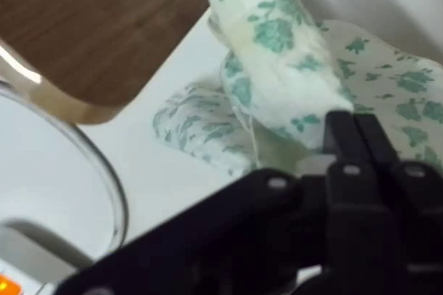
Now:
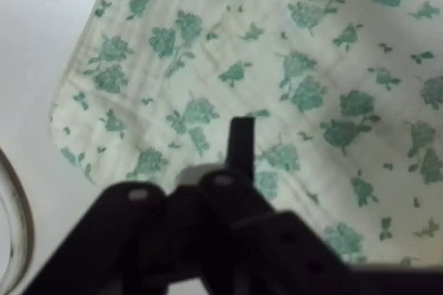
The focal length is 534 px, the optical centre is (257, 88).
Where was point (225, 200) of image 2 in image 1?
on the gripper
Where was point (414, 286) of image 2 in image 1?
on the gripper
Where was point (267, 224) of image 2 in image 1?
on the gripper
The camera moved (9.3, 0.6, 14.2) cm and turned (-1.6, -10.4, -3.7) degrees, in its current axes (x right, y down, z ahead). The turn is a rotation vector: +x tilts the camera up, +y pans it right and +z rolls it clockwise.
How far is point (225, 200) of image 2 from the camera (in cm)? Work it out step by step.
In image 1: it moves with the camera, so can't triangulate
Estimated depth ≈ 11.5 cm
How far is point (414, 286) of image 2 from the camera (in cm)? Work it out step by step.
In image 1: it moves with the camera, so can't triangulate
Estimated depth ≈ 9.2 cm
